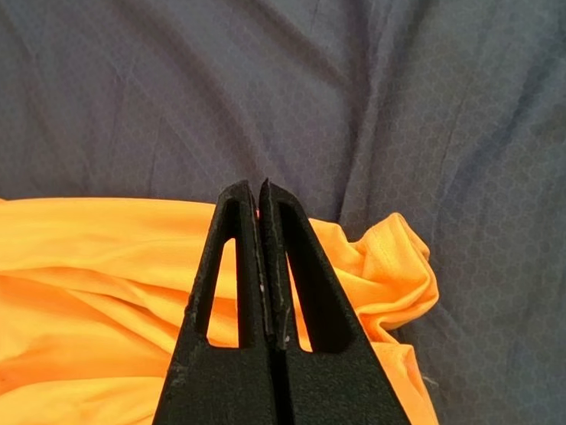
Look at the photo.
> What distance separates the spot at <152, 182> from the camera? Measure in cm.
35.7 cm.
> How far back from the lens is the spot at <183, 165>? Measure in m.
0.355 m.
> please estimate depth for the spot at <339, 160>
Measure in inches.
13.1 in.
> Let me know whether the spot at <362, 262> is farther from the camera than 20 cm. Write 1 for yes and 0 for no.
1
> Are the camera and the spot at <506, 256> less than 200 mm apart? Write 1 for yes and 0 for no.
0
